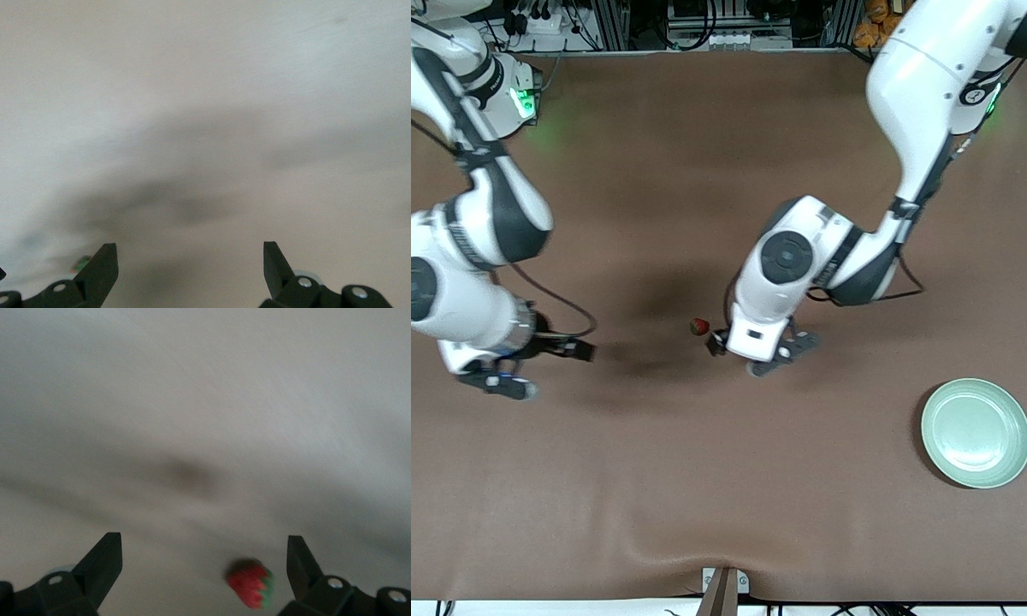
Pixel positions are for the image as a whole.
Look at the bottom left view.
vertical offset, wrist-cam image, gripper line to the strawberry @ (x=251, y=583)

5 centimetres down relative to the gripper axis.

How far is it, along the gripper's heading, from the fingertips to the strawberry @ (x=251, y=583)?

Roughly 5 centimetres ahead of the tips.

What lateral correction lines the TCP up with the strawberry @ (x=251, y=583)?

About 3 centimetres right, I think.

